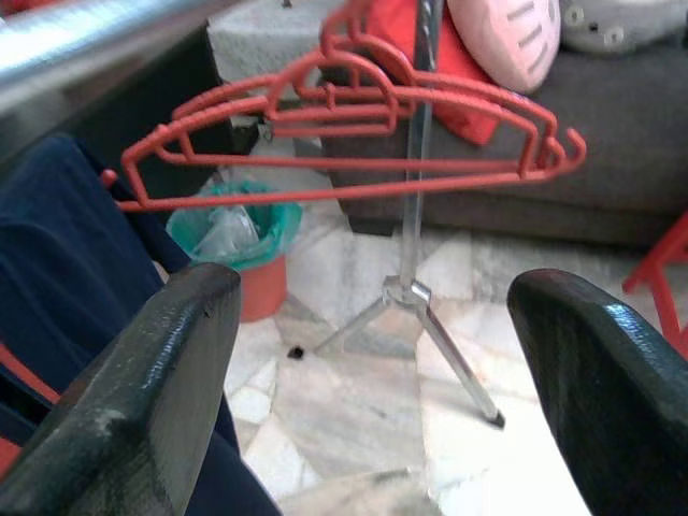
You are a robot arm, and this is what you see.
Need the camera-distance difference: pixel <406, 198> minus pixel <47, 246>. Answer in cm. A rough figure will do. 42 cm
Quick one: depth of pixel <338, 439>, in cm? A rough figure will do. 83 cm
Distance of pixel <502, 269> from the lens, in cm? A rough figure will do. 111 cm
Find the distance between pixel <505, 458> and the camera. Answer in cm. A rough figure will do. 79 cm
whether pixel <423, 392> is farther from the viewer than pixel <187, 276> Yes
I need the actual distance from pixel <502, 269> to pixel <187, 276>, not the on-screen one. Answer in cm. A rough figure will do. 111 cm
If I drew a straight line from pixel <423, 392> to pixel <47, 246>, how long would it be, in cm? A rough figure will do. 80 cm
